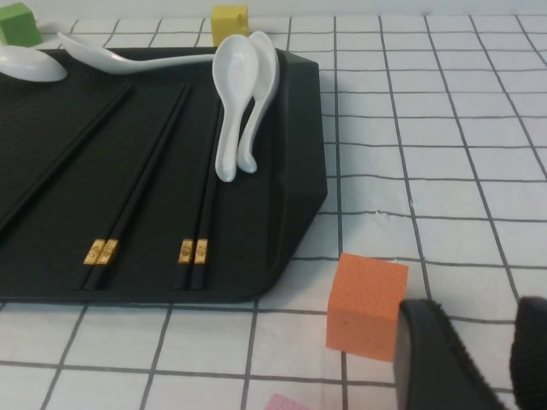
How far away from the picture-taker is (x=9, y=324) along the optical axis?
0.978ft

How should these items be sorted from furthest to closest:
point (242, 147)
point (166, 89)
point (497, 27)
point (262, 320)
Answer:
point (497, 27)
point (166, 89)
point (242, 147)
point (262, 320)

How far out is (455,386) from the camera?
83 mm

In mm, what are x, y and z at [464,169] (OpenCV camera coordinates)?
(141, -26, 384)

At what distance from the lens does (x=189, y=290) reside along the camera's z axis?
300 millimetres

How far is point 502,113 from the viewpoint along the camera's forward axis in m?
0.439

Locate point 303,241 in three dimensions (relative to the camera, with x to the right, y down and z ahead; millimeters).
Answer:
(20, 24, 336)

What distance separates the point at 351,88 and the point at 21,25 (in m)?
0.370

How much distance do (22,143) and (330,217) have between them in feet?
0.900

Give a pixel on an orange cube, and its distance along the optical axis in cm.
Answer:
(366, 304), 25.3 cm

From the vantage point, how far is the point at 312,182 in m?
0.331

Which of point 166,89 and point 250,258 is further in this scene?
point 166,89

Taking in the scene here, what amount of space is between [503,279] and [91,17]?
1.829 feet

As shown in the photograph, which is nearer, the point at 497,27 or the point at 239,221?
the point at 239,221

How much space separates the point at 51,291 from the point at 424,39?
443 millimetres

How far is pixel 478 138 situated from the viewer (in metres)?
0.413

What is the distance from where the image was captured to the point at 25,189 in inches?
15.37

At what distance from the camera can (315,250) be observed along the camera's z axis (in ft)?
1.078
